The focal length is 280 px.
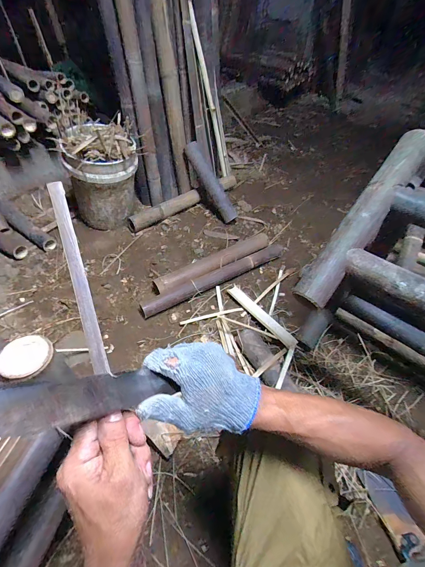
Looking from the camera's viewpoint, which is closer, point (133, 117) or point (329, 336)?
point (329, 336)

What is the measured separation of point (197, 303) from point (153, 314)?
0.561ft

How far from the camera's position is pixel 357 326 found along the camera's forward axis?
1045 mm

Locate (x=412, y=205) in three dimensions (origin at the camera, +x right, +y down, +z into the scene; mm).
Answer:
(459, -179, 635)

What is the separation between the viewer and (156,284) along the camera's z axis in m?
1.090

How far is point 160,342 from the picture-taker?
0.978 m

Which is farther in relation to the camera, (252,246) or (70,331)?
(252,246)

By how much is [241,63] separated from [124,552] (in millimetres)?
2959

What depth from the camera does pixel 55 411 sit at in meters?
0.210

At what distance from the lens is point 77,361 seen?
883mm

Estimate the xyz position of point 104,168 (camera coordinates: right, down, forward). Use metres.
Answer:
(-0.426, -0.450, 1.072)

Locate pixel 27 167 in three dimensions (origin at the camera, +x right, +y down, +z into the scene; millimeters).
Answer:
(-961, -602, 1413)

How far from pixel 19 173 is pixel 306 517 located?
176.3 cm

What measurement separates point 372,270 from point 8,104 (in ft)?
5.512

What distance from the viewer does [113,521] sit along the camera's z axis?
0.692ft

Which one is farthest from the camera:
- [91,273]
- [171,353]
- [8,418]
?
[91,273]

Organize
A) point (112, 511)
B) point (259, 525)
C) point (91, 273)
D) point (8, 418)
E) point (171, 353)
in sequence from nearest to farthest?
point (8, 418) < point (112, 511) < point (171, 353) < point (259, 525) < point (91, 273)

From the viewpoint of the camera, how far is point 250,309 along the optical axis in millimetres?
1057

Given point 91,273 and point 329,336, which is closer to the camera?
point 329,336

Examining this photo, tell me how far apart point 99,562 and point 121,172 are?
1186 mm

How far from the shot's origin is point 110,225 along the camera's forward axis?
1318mm

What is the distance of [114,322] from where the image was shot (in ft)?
3.380

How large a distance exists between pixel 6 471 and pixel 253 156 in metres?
2.177
